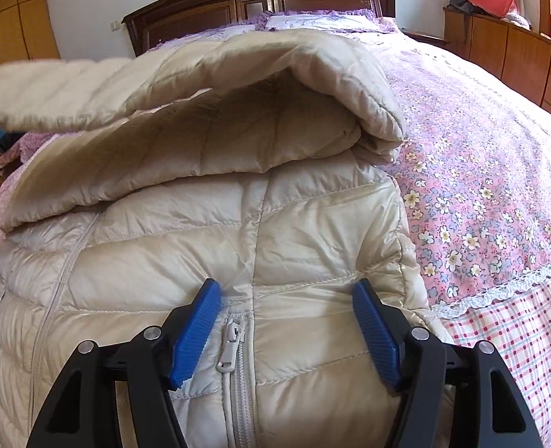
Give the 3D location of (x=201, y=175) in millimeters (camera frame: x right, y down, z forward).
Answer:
(-43, -28, 138)

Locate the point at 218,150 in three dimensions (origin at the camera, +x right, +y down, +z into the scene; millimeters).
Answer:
(-32, -41, 131)

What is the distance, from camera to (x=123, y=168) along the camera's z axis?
13.8cm

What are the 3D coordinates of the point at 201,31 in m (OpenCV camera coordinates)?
(-0.538, -1.351, 1.295)

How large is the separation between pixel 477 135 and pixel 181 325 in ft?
0.93

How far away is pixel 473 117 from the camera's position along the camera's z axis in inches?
8.09

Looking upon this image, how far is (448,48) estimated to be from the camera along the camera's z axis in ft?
3.75

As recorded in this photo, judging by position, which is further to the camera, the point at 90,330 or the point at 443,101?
the point at 443,101

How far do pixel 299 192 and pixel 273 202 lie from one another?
0.01m

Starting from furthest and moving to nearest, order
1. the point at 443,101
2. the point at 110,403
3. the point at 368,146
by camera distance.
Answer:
the point at 443,101, the point at 368,146, the point at 110,403

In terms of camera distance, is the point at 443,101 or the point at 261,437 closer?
the point at 261,437

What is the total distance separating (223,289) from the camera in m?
0.11

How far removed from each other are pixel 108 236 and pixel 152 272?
0.162 ft

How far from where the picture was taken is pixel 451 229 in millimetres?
113

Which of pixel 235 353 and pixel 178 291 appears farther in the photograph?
pixel 178 291

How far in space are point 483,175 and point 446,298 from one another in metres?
0.11

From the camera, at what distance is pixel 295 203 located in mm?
129

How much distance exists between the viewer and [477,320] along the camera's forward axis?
7.9cm

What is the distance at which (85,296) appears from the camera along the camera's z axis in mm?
104

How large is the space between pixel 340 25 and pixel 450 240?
1.45 metres

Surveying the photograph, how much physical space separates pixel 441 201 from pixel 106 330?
0.20 metres

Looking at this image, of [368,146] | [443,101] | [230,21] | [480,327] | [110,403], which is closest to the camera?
[110,403]

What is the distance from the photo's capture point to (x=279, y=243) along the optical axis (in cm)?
11.6
